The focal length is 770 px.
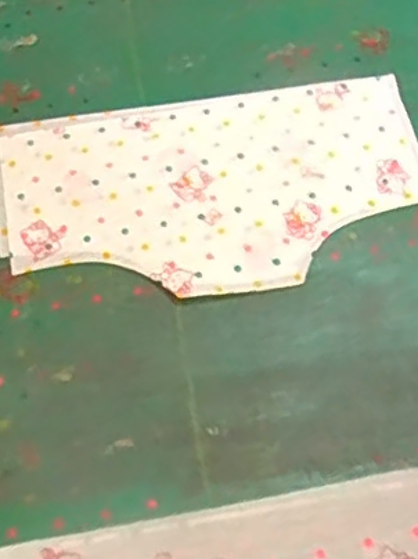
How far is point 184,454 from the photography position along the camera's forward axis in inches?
20.07

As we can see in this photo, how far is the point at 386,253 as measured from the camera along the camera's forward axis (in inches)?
22.76

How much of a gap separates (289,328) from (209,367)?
0.063m

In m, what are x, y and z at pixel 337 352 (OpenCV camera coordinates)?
(0.087, 0.049, 0.547)

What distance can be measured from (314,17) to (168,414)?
14.91 inches

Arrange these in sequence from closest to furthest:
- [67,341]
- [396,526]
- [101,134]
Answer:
[396,526], [67,341], [101,134]

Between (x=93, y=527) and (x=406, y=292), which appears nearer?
(x=93, y=527)

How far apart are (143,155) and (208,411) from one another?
0.210 m

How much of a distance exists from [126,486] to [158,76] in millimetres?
333

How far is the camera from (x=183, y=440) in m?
0.512

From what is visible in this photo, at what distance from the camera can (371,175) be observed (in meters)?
0.608

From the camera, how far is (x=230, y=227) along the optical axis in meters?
0.582

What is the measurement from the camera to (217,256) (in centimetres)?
57.1

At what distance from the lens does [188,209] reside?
587mm

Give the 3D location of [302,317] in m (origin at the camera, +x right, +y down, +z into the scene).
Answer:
(0.065, 0.026, 0.553)

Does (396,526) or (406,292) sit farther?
(406,292)

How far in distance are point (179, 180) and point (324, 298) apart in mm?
143

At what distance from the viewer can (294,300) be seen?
1.831 ft

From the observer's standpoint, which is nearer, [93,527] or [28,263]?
[93,527]

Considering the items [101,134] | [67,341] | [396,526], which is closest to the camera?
[396,526]

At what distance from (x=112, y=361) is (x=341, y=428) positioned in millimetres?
156

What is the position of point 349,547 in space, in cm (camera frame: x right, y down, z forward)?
(8.3, 15.8, 48.9)

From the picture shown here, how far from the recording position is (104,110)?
625 mm
